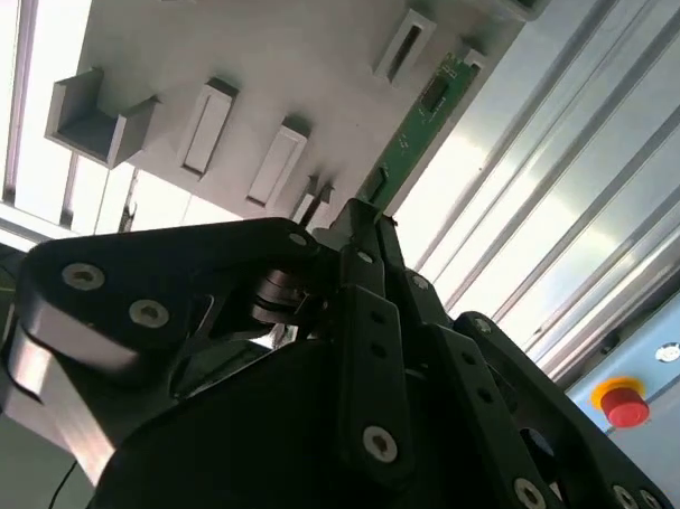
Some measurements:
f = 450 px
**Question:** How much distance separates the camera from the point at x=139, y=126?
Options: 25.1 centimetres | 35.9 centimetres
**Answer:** 25.1 centimetres

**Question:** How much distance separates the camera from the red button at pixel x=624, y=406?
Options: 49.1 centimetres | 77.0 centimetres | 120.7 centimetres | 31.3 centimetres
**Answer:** 31.3 centimetres

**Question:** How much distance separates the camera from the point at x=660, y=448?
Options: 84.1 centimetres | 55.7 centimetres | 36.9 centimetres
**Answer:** 36.9 centimetres

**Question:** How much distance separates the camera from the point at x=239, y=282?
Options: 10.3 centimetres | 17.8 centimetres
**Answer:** 10.3 centimetres

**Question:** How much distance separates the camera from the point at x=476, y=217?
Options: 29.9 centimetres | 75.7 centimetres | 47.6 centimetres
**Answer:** 29.9 centimetres

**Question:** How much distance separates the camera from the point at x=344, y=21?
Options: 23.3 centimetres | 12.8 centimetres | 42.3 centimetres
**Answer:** 23.3 centimetres

